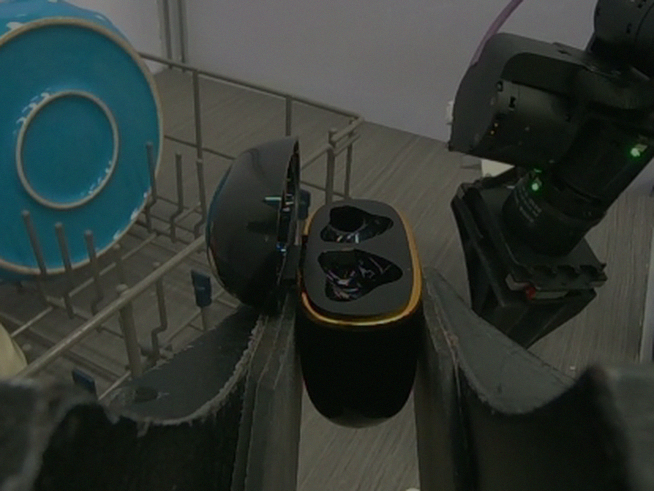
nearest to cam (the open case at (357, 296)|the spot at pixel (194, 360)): the spot at pixel (194, 360)
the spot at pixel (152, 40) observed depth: 93.6 cm
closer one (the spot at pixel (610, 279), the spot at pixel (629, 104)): the spot at pixel (629, 104)
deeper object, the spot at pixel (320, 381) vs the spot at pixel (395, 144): the spot at pixel (395, 144)
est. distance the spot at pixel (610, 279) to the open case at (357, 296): 51.1 cm
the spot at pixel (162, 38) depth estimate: 94.8 cm
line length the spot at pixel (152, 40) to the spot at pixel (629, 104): 78.9 cm
